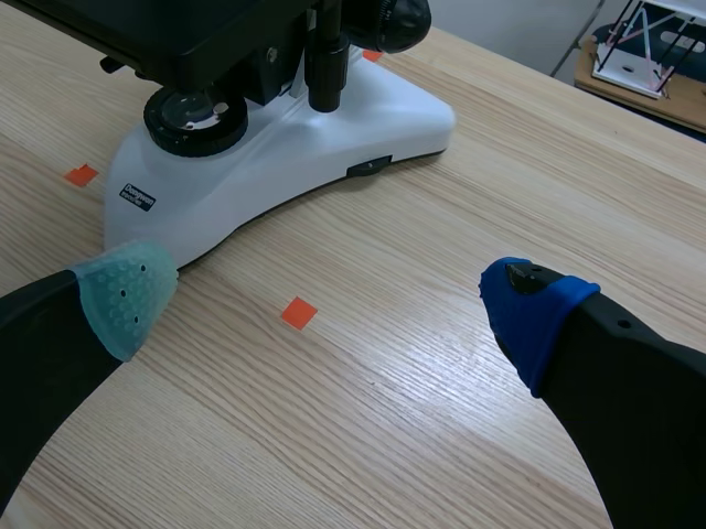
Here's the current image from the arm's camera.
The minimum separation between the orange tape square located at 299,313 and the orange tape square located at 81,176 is 7.7 in.
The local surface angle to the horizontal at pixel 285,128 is 31°.
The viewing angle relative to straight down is 30°.
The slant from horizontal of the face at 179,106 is 4°.
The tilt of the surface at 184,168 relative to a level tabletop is 26°.
